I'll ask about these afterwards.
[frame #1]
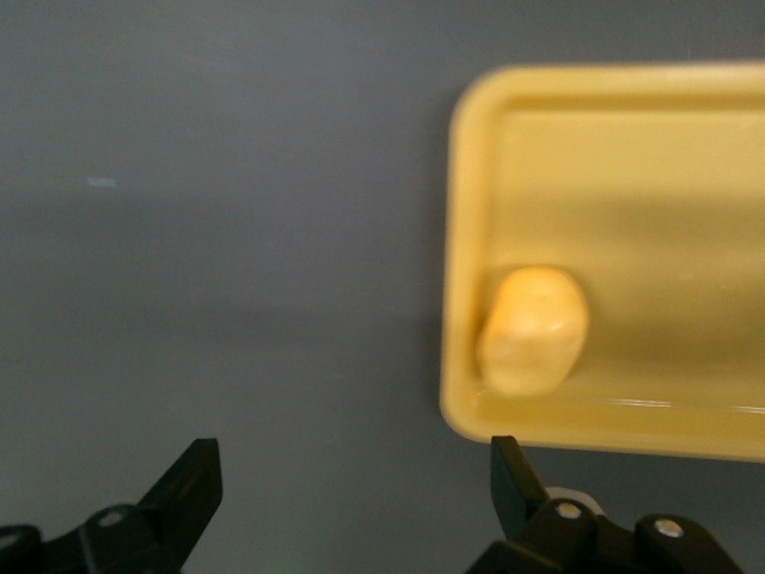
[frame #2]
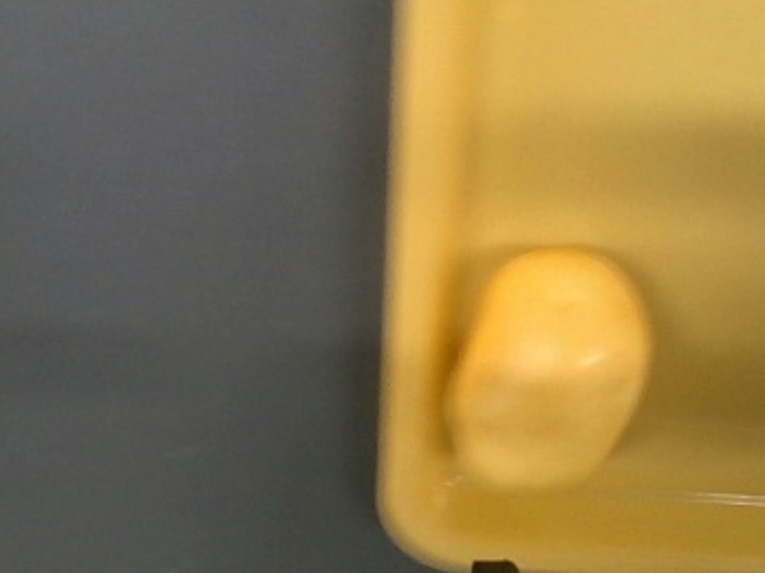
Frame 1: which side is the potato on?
right

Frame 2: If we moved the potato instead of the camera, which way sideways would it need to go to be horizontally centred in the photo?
left

